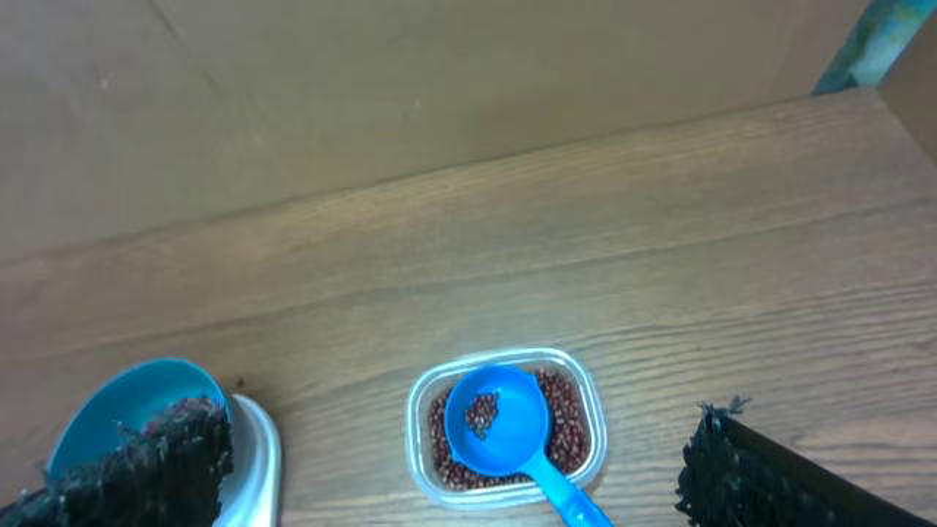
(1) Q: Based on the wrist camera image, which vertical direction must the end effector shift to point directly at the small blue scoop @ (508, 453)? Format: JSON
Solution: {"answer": "down"}
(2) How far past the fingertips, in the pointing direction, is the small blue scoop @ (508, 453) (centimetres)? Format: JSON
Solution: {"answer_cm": 22.6}
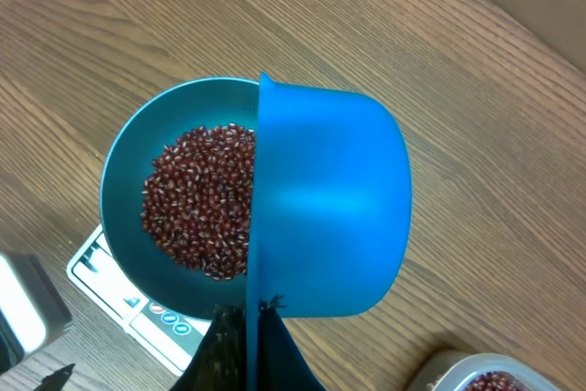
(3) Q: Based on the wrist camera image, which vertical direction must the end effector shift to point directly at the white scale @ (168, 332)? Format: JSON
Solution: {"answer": "down"}
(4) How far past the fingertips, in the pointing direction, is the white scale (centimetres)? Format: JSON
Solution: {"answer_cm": 16.5}
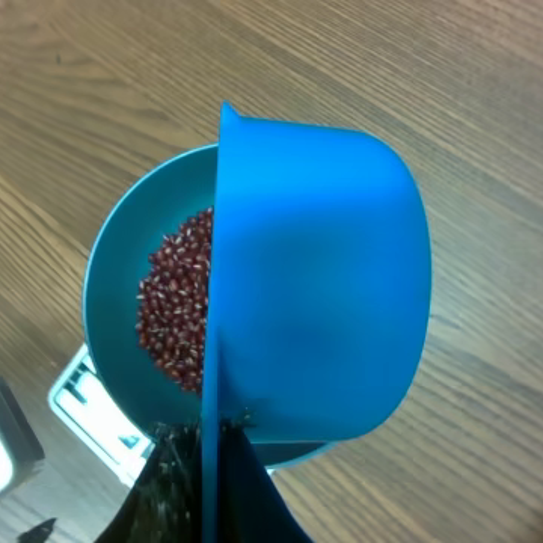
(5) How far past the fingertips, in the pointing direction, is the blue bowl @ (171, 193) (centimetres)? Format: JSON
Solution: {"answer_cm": 20.8}
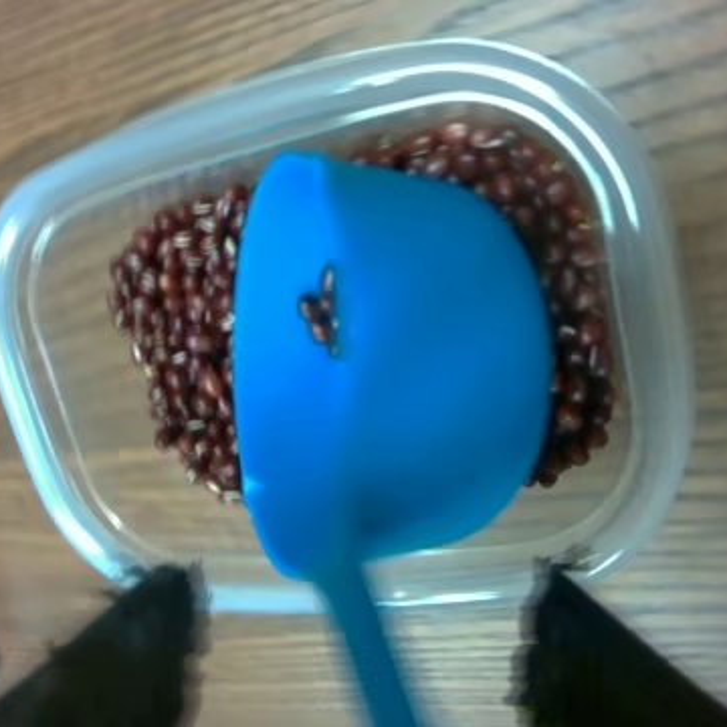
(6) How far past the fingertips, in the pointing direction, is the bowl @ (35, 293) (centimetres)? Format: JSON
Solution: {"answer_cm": 8.4}
